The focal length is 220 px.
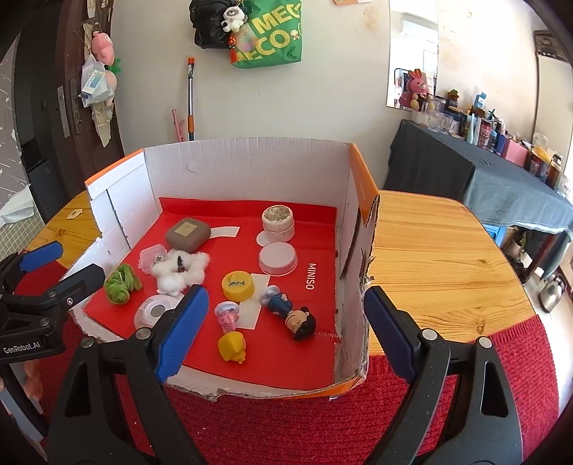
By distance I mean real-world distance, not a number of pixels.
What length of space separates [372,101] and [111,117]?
1.476m

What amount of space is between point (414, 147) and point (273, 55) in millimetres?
765

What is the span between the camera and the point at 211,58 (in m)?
0.888

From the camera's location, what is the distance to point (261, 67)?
91.6cm

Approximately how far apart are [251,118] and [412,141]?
83.5cm

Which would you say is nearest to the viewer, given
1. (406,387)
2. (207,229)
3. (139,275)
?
(406,387)

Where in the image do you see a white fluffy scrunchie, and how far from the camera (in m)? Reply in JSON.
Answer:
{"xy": [181, 270], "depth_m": 0.194}

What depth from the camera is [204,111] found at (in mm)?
1088

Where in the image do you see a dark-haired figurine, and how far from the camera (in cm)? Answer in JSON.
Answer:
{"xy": [292, 313], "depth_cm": 15.1}

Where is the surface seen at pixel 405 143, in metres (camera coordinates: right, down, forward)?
(0.585, -0.409, 0.900)

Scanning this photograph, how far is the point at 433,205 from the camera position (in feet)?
1.093

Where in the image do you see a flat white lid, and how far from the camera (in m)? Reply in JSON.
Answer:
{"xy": [278, 258], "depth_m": 0.215}

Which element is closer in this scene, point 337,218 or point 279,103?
point 337,218

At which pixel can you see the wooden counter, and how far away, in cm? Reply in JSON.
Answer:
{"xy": [441, 258], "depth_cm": 23.0}

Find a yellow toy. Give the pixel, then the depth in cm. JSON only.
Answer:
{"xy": [232, 347], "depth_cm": 13.2}

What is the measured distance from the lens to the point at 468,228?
0.277 m

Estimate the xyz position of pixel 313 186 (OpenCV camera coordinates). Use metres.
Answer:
(0.033, -0.047, 0.247)

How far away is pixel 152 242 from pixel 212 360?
182 millimetres

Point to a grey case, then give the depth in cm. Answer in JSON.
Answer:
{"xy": [188, 234], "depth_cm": 23.4}

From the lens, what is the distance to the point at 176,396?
0.112 meters

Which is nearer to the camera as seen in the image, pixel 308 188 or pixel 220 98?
pixel 308 188

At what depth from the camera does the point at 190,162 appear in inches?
10.34

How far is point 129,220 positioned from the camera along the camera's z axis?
0.236 meters
